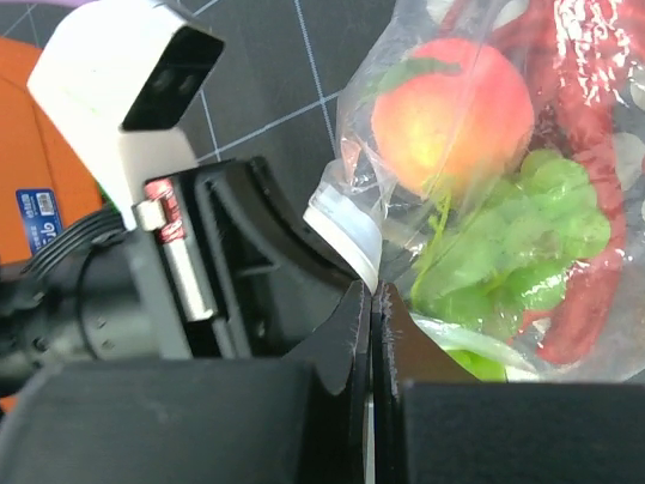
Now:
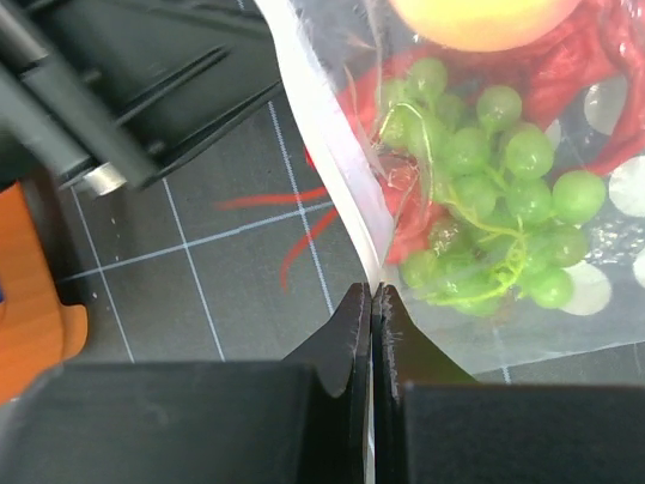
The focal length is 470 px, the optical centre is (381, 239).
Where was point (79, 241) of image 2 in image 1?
hidden
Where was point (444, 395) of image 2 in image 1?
on the gripper
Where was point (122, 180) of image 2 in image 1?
moved
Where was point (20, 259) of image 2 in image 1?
hidden
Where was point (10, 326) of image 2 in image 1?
hidden
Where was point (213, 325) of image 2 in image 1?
hidden
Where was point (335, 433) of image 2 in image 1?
on the gripper
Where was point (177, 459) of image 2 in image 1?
on the gripper
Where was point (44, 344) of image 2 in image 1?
hidden
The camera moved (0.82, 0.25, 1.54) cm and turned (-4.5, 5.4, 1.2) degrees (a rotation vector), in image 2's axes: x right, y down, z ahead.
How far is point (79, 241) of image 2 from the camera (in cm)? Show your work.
Same point in image 1: hidden, so can't triangulate
Depth ≈ 39.9 cm
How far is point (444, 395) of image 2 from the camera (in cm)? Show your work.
Same point in image 1: it moves with the camera, so can't triangulate
Depth ≈ 3.3 cm
